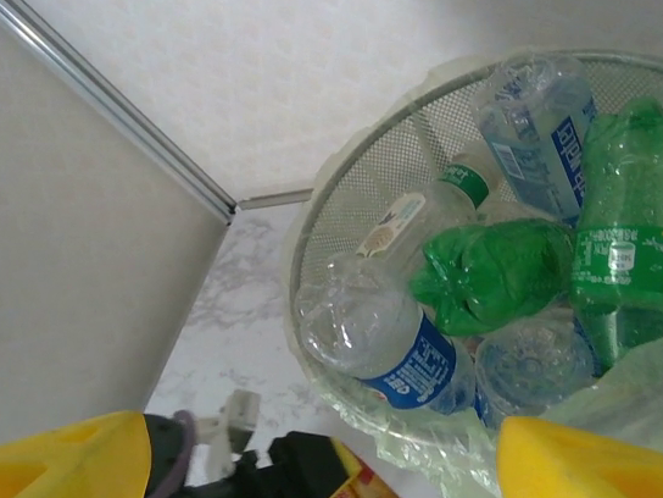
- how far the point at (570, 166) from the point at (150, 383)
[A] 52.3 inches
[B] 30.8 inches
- [B] 30.8 inches
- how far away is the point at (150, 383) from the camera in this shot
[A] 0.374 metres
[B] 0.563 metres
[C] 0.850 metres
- [C] 0.850 metres
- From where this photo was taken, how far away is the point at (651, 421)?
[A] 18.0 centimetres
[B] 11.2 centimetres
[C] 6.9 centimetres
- [A] 18.0 centimetres
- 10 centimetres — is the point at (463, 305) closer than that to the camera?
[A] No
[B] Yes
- [A] No
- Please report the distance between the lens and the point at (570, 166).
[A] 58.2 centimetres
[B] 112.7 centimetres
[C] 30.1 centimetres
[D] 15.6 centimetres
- [C] 30.1 centimetres
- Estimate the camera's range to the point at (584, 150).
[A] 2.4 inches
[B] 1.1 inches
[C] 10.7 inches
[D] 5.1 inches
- [C] 10.7 inches
